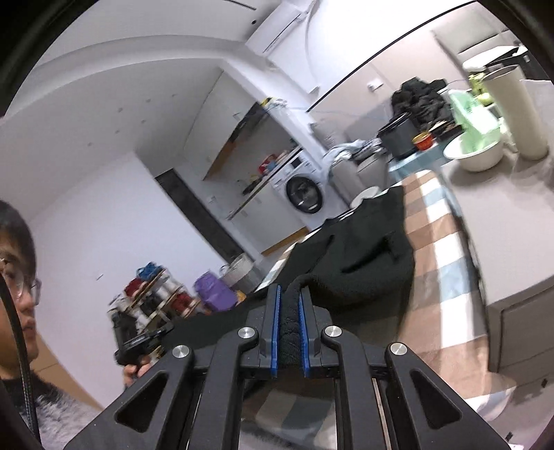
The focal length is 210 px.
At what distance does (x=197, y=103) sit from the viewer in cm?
253.2

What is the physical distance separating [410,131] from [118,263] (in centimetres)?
277.2

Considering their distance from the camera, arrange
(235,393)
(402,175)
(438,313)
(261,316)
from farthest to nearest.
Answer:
(402,175) > (438,313) > (261,316) > (235,393)

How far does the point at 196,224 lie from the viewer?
3250mm

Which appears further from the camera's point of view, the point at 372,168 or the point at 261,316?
the point at 372,168

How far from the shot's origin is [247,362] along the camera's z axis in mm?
68

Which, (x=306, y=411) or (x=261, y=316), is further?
(x=306, y=411)

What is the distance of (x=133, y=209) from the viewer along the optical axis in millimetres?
1987

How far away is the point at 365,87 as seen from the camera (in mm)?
1979

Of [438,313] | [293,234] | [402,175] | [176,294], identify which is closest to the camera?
[438,313]

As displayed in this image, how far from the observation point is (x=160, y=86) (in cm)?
175.9

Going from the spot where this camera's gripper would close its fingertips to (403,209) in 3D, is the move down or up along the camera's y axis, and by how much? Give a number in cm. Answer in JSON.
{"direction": "up", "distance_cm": 10.8}

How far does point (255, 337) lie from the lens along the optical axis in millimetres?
77

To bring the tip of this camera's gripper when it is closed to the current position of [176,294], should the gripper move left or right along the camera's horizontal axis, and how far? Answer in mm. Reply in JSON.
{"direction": "left", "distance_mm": 1000}

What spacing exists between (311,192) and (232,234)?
5.493 ft

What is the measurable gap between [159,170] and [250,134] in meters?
1.741

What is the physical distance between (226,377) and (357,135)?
9.313ft

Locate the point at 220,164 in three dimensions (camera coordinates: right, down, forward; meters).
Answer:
(-1.107, -1.297, 3.374)

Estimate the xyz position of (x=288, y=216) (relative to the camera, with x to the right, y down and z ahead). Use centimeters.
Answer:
(4.6, -33.9, 298.2)

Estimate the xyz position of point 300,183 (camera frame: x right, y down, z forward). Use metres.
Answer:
(0.180, -0.679, 2.481)

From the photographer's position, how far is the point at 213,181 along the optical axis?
11.741 ft

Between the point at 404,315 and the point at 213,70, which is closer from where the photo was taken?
the point at 404,315

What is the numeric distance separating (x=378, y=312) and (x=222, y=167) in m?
3.679

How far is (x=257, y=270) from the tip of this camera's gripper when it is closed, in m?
1.984

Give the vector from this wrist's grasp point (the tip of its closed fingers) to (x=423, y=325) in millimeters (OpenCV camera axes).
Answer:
(163, 65, 69)

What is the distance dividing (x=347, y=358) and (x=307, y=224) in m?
2.767

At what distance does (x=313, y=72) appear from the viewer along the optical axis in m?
2.118
